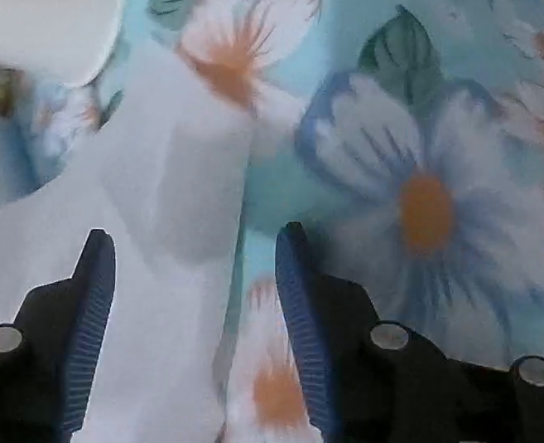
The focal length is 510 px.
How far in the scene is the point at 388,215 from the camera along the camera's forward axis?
10.0 centimetres

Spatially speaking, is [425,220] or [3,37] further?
[3,37]

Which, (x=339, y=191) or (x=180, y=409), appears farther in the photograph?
(x=180, y=409)

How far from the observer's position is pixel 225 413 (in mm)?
139

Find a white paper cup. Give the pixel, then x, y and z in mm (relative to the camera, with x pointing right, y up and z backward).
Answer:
(19, 2), at (-96, 82, -165)

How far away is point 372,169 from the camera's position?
0.335ft

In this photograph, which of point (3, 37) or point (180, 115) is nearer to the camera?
point (180, 115)

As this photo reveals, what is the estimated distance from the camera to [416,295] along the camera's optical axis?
0.317 feet

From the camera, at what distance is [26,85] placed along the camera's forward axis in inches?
9.83

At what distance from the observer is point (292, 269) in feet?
0.334

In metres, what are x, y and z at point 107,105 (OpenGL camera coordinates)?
(-0.062, 0.043, -0.183)

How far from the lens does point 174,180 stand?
14.7cm

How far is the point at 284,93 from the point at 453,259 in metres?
0.054

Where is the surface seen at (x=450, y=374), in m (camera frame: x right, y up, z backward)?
(0.029, -0.025, -0.075)

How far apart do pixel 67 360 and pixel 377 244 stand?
0.204ft

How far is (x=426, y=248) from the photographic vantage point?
9.6 cm

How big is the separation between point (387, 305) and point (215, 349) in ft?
0.193

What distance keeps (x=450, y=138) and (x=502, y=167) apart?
0.48 inches
